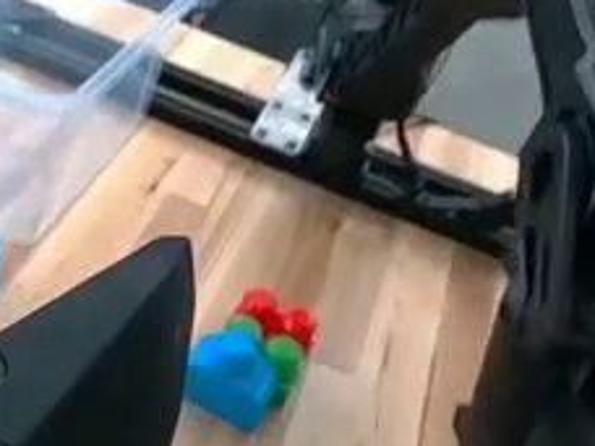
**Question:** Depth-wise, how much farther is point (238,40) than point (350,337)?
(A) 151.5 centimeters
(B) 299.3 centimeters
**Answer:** A

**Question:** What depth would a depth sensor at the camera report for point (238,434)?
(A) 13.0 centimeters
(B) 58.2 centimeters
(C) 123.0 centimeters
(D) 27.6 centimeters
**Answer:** B

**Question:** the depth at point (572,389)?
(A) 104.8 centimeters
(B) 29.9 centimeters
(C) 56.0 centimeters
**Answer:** B

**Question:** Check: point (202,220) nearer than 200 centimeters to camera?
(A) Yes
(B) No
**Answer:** A

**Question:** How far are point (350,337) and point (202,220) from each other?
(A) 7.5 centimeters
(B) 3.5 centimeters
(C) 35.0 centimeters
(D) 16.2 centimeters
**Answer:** D

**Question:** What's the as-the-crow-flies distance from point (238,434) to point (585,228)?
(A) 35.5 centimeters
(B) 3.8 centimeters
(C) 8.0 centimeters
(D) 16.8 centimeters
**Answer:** A

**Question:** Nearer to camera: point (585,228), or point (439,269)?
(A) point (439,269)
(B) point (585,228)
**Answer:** B

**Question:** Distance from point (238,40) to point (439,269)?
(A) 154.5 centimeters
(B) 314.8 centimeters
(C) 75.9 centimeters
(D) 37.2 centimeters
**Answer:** A

